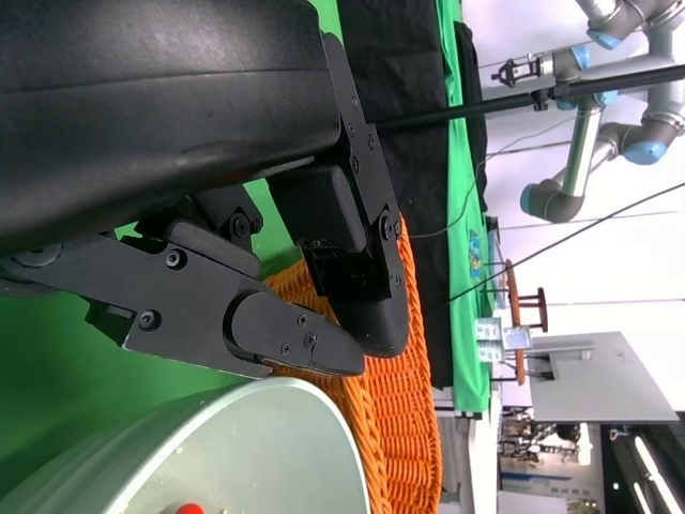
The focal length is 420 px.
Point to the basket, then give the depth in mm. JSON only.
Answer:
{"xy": [396, 427], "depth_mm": 433}

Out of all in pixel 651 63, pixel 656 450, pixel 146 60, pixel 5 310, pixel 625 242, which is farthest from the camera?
pixel 656 450

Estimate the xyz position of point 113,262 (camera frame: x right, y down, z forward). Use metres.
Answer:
(-0.042, 0.001, 0.075)

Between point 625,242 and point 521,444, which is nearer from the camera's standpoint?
point 625,242

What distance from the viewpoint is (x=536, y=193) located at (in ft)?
4.762

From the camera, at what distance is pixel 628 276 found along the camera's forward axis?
5.867 feet

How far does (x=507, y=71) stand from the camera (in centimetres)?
130.9

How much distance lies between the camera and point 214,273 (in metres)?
0.095

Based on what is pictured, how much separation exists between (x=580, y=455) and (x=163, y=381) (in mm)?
5707

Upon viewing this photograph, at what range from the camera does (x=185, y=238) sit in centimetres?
9.0

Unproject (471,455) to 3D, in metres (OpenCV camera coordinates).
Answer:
(0.297, 0.480, 1.012)

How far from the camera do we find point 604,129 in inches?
58.66

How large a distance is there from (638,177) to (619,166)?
91mm

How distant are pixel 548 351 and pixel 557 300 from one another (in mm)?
576

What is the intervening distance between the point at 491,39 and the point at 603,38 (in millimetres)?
372

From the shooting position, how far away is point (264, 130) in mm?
80

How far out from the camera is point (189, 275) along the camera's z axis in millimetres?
89

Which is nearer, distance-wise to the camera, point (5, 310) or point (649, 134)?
point (5, 310)
